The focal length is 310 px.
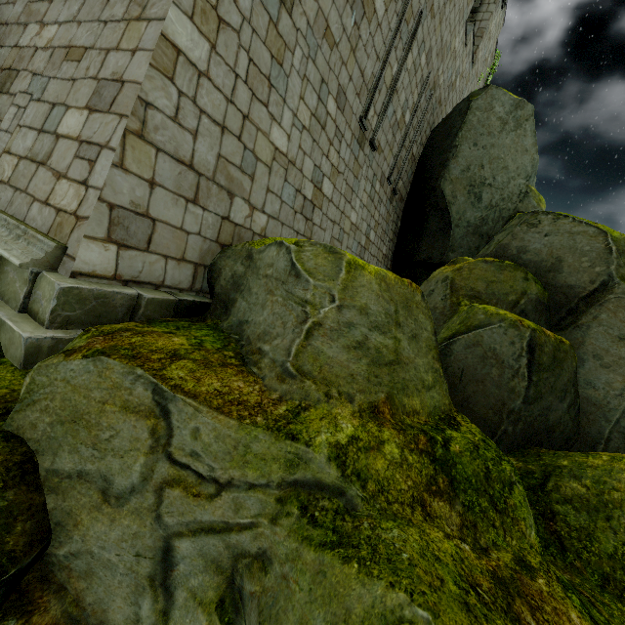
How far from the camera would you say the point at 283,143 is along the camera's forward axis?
16.9 feet

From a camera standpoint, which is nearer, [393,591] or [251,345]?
[393,591]

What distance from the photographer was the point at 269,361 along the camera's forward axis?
2.32 metres

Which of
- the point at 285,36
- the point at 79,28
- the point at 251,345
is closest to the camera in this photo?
the point at 251,345

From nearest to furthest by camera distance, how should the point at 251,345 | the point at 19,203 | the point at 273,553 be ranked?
the point at 273,553
the point at 251,345
the point at 19,203

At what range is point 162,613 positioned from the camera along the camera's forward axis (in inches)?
57.9

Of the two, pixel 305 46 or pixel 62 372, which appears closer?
pixel 62 372

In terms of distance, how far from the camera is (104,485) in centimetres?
166

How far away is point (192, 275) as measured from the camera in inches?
159

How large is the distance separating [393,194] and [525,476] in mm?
10660

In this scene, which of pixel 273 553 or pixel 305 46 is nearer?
pixel 273 553

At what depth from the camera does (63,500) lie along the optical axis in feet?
5.42

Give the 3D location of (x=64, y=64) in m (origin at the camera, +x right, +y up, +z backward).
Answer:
(-2.91, 2.91, -3.67)

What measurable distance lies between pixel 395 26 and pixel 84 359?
32.0ft

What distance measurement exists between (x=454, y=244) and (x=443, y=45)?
6525mm

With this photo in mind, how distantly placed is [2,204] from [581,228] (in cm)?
737

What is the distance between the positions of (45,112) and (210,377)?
398cm

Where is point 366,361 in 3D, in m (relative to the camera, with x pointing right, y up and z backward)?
(0.39, -0.36, -2.26)

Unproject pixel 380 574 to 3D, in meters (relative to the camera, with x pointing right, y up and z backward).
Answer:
(0.26, -1.00, -1.19)

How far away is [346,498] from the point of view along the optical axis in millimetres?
1562

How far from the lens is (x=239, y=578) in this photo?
1473mm

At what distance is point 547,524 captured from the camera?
2.22 m

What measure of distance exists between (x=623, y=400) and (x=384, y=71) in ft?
27.2
